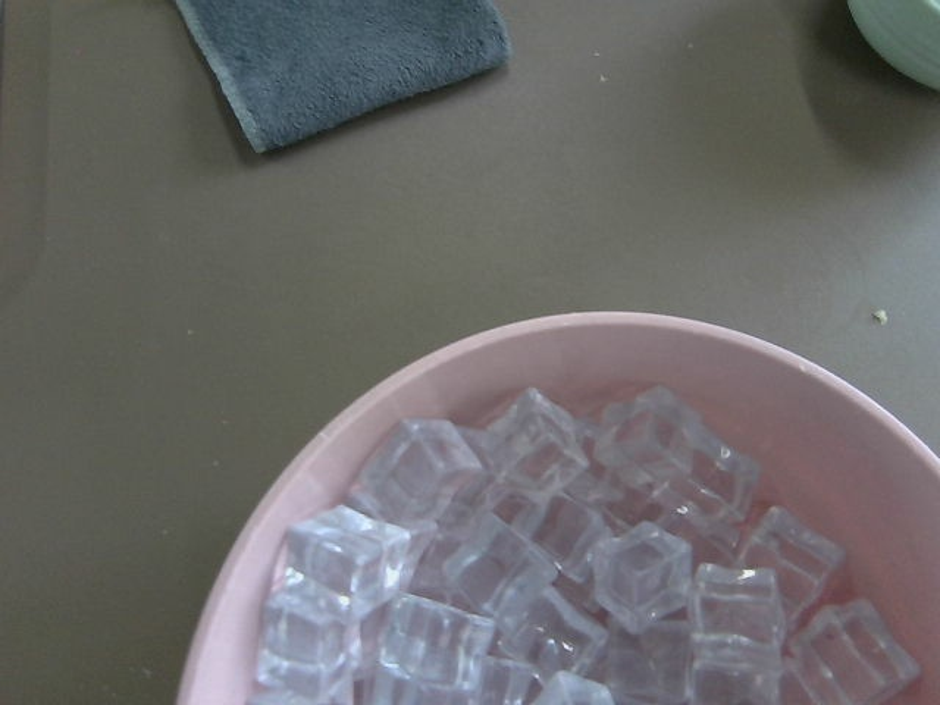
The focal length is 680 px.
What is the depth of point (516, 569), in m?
0.195
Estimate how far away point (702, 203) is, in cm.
29.3
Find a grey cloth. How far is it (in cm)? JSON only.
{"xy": [301, 66], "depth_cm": 28.9}
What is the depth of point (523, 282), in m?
0.280
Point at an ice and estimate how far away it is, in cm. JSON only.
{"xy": [641, 566], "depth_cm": 19.6}
